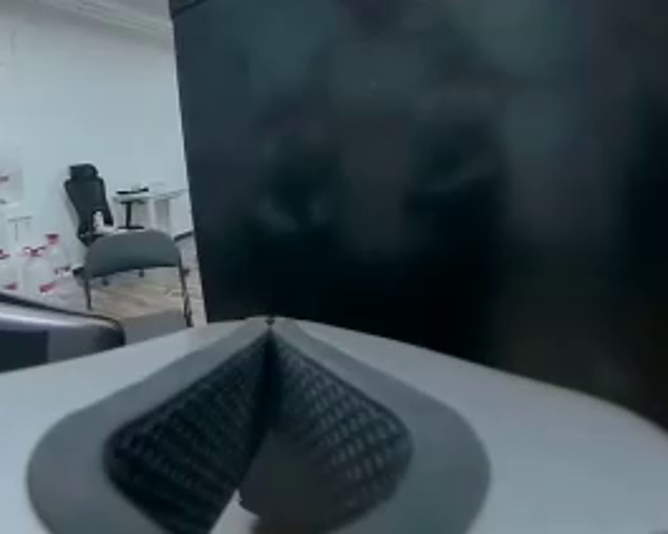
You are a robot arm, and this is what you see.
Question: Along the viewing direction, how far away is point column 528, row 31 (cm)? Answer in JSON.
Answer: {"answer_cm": 16.2}

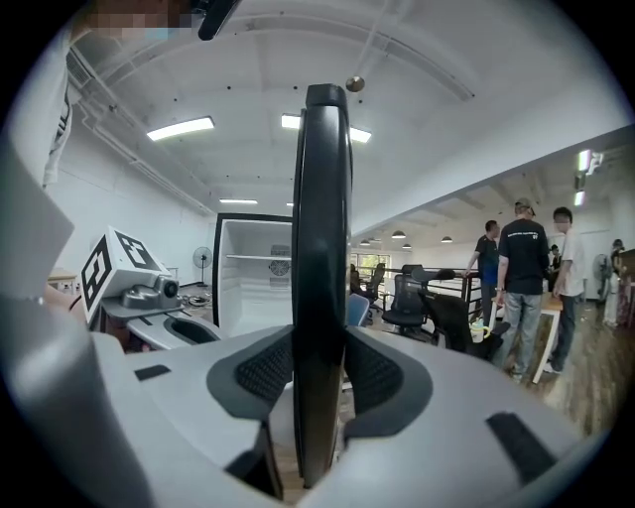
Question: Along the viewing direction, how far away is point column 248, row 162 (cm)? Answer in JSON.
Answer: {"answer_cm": 377.0}

